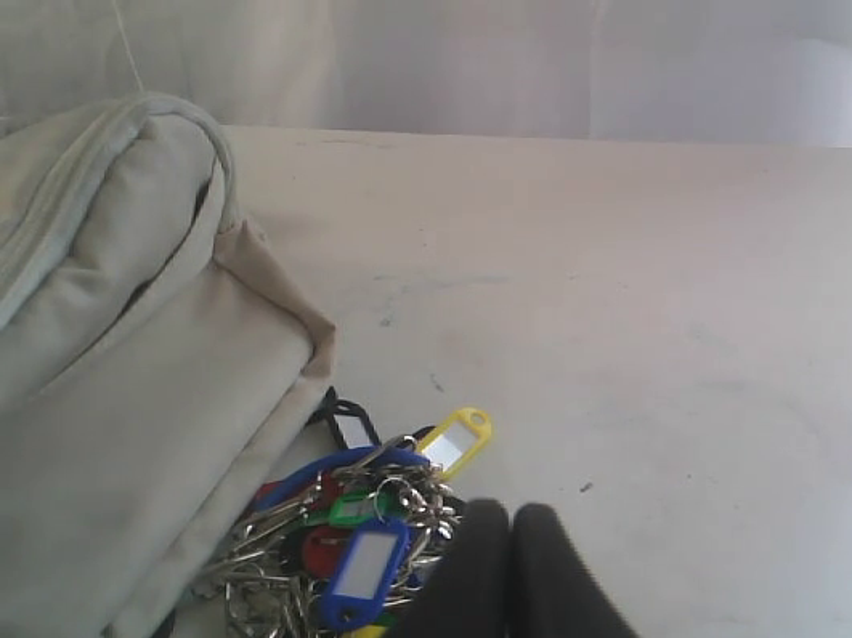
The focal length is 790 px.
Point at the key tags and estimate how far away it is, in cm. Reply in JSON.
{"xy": [352, 553], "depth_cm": 28.9}
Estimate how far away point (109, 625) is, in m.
0.279
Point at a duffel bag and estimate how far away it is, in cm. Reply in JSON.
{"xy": [113, 403], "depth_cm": 32.5}
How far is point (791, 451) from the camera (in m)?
0.372
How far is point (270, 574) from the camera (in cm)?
30.7
